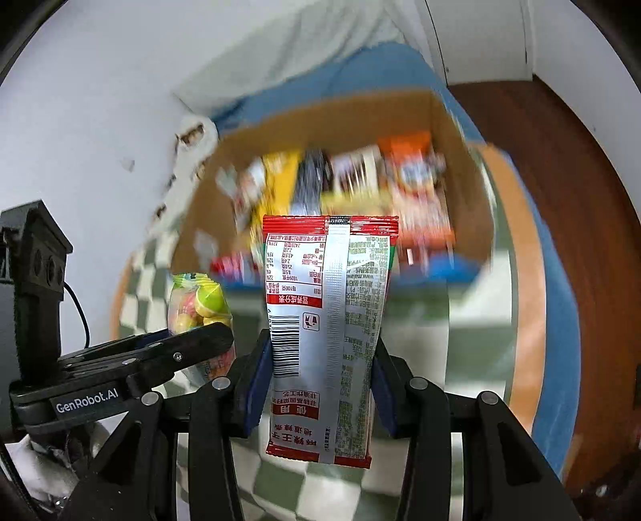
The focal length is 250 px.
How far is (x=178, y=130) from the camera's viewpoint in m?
1.33

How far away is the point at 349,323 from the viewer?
0.10 metres

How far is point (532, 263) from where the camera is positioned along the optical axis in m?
0.24

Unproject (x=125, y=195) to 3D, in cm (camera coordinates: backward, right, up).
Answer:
(-110.0, -119.2, 48.6)

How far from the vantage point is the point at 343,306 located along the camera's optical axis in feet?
0.33

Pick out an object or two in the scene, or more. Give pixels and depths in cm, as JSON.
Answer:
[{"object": "packet", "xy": [329, 321], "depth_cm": 10.2}]

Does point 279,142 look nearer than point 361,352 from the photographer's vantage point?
No

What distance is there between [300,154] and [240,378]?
393 mm

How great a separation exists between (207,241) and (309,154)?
220 millimetres

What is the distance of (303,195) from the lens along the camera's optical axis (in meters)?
0.37

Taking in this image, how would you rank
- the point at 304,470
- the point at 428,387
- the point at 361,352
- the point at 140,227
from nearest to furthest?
the point at 428,387, the point at 361,352, the point at 304,470, the point at 140,227

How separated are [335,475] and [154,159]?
175.8cm

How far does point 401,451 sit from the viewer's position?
0.26 metres

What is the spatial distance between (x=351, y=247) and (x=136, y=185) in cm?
157.0

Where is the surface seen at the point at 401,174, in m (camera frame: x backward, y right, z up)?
(-0.324, 0.117, 0.146)

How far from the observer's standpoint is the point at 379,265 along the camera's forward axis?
98 millimetres

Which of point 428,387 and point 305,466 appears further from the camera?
point 305,466

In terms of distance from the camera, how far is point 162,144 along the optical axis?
1234 millimetres
